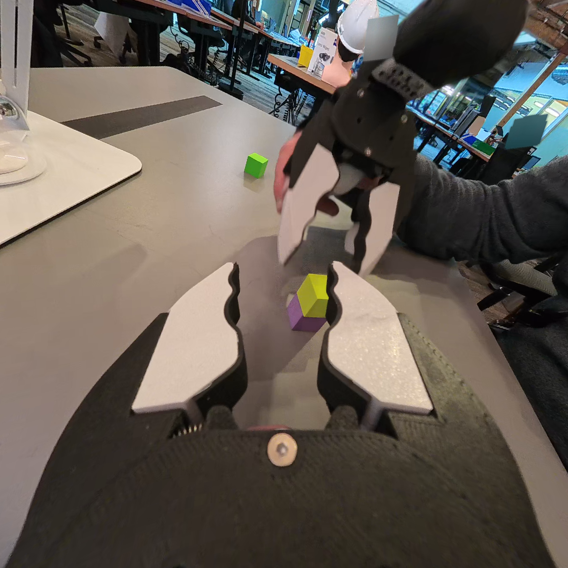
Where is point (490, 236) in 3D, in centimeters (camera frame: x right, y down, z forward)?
(31.3, -7.2, 36.1)

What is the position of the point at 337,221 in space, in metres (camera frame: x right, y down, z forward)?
(0.086, -0.101, 0.383)

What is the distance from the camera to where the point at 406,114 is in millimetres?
188

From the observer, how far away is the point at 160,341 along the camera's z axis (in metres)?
0.08

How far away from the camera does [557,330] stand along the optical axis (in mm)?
293

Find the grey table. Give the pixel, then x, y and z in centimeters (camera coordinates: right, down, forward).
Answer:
[184, 215], at (-10.9, -7.5, 26.1)

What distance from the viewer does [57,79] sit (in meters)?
0.36

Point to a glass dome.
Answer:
[8,111]

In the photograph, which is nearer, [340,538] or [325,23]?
[340,538]

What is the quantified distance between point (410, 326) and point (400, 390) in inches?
1.09

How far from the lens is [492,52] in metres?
0.11

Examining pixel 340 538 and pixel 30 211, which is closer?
pixel 340 538

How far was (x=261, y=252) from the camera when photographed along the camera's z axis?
0.27 meters

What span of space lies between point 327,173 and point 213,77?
4.48 metres

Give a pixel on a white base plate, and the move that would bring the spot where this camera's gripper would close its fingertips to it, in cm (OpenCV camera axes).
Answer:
[61, 172], offset (-21.7, -9.8, 9.0)

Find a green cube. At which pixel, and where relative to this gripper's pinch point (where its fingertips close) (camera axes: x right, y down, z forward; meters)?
(256,165), offset (-0.043, -0.174, 0.227)

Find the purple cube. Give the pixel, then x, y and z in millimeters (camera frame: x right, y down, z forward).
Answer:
(303, 319), at (16, 30, 199)

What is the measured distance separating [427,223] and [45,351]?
43.6 cm

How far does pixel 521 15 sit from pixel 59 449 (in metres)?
0.22

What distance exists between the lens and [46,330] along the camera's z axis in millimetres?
146

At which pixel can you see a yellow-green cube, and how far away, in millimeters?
(313, 294), 180 millimeters

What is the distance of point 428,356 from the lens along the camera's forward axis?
0.241ft

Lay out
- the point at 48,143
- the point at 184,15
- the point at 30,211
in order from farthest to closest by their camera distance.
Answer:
the point at 184,15, the point at 48,143, the point at 30,211
